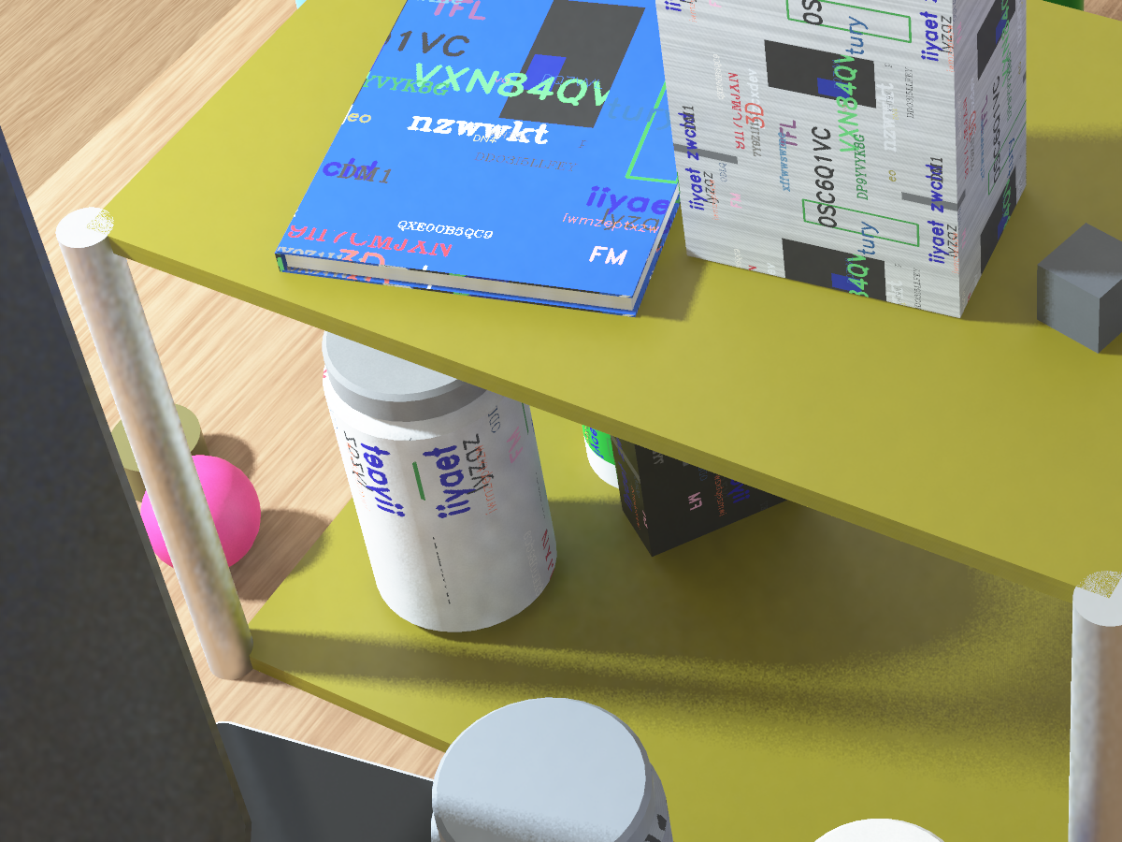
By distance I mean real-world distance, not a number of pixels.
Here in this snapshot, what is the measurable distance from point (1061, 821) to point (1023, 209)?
0.825 ft

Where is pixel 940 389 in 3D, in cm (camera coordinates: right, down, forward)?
(11.9, -1.0, 85.1)

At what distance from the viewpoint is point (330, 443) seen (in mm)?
1210

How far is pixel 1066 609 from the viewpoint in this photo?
42.74 inches

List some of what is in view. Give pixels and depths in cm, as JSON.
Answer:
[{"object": "jar", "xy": [440, 488], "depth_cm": 104.5}]

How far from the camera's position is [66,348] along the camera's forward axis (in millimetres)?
759

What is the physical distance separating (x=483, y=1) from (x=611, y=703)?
283 mm

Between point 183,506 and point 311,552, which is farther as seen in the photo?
point 311,552

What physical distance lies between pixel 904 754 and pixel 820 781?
0.113 ft

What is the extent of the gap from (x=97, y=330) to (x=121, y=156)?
1.320 feet

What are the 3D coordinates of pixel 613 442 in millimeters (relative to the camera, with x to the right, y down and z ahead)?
(22, 9, 1115)

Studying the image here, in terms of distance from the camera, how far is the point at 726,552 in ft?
3.70

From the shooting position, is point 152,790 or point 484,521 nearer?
point 152,790

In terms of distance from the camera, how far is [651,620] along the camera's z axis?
43.62 inches

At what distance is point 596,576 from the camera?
1.13m

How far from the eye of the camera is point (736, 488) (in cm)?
112.3

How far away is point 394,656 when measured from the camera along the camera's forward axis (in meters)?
1.11

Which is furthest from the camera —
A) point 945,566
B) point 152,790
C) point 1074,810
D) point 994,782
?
point 945,566
